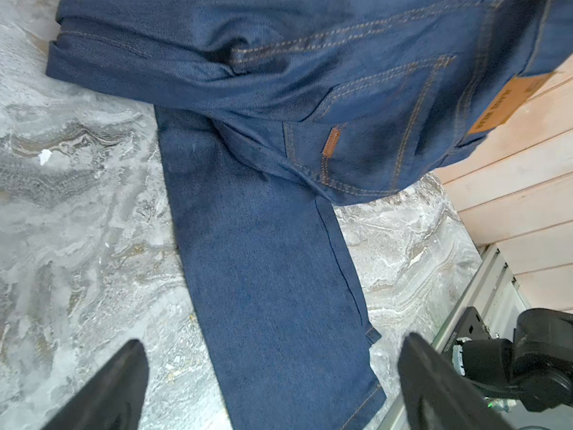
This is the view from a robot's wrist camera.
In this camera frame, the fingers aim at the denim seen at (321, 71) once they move up.
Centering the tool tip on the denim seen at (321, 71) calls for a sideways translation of 4.3 centimeters to the right.
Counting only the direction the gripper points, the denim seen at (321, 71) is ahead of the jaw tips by 20.1 centimeters.
